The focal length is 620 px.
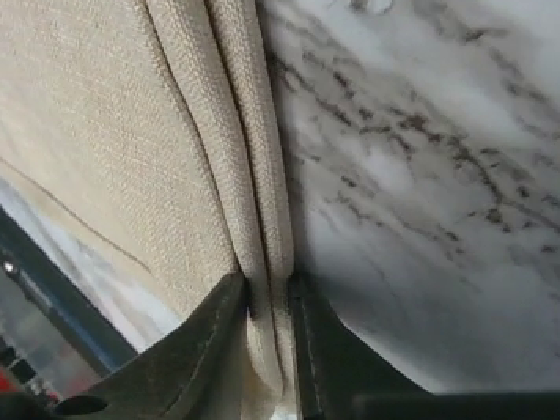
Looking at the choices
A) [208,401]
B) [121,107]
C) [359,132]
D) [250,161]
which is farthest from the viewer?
[121,107]

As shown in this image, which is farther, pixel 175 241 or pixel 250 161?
pixel 175 241

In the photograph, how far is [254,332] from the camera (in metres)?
0.161

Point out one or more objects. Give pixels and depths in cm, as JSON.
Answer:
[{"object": "napkin", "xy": [22, 30], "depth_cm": 17.7}]

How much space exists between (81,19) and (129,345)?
0.235 meters

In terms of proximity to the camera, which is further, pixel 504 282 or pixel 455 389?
pixel 455 389

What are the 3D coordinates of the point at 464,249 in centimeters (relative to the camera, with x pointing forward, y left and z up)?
(10.3, -3.1, -0.7)

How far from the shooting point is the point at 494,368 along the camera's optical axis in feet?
0.383

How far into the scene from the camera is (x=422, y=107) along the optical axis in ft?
0.300

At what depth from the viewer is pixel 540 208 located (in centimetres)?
8.7

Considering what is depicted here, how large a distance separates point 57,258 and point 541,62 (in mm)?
311

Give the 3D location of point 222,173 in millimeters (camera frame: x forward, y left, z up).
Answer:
(130, 12, 8)

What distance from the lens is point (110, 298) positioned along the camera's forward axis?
0.304m

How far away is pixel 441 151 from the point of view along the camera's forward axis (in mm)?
94

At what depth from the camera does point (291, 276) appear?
143 millimetres

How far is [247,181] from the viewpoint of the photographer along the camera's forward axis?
12.8cm

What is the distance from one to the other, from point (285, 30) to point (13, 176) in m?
0.231
